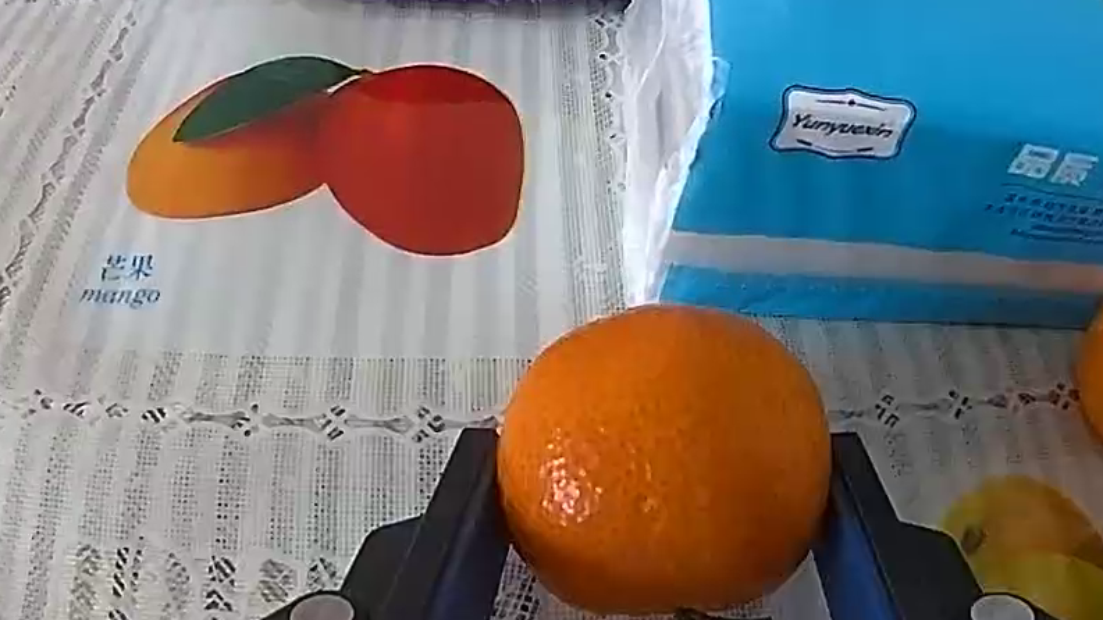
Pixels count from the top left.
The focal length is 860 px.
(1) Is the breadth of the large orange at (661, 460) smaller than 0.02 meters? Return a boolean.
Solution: False
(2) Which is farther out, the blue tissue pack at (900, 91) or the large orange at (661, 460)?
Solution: The blue tissue pack
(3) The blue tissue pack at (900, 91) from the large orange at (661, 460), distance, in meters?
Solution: About 0.060 meters
